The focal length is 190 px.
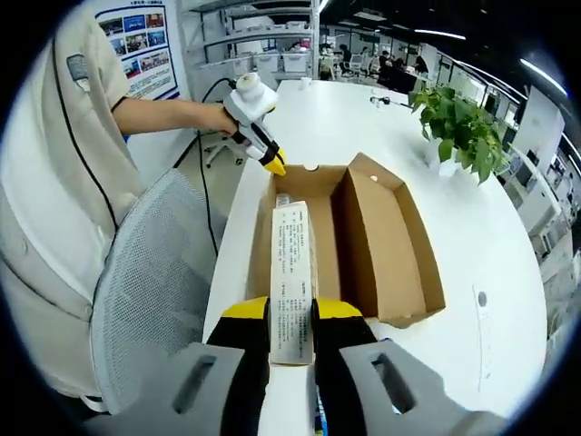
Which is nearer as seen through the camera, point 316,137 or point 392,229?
point 392,229

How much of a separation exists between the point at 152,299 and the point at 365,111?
1078 millimetres

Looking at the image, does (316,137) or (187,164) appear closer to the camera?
(316,137)

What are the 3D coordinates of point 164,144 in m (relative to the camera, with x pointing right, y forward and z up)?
(-1.267, 1.517, 0.700)

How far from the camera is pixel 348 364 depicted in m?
0.048

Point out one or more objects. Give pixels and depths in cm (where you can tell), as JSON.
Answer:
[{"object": "white bench", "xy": [490, 227]}, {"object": "white printed carton", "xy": [292, 272], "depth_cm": 11.9}, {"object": "open brown cardboard shoe box", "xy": [363, 236], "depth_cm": 27.6}]

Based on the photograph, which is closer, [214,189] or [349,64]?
[214,189]

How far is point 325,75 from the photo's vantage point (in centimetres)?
390.9

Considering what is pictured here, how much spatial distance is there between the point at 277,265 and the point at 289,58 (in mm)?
2312

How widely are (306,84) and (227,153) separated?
3.870ft

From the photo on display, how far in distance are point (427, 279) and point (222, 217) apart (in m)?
0.441

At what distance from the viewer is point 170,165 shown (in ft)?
5.535

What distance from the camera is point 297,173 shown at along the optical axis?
38.4 cm

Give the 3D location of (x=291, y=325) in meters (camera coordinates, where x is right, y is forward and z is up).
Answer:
(0.000, 0.100, -0.066)

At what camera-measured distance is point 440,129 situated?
1.275 ft

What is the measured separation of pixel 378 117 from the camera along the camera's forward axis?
0.776 meters

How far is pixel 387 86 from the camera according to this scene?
6.856ft

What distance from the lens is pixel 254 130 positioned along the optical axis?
1.057 feet
